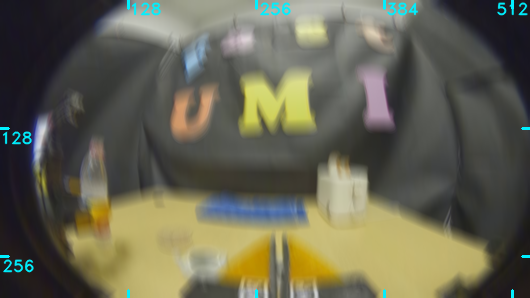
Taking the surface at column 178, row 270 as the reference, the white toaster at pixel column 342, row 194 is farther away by 25.9 centimeters.
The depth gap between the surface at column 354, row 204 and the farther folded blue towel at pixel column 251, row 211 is 11.5 centimeters.
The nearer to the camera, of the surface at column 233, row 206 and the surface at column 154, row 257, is the surface at column 154, row 257.
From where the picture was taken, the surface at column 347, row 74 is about 70.9 centimeters away.
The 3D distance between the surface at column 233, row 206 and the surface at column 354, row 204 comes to 41.8 centimeters.
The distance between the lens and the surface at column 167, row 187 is 96.1 centimeters.
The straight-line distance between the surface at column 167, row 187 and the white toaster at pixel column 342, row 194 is 100.5 centimeters.
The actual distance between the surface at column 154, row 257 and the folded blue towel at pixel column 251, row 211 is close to 38.3 centimeters.
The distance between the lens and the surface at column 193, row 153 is 90.2 centimeters.
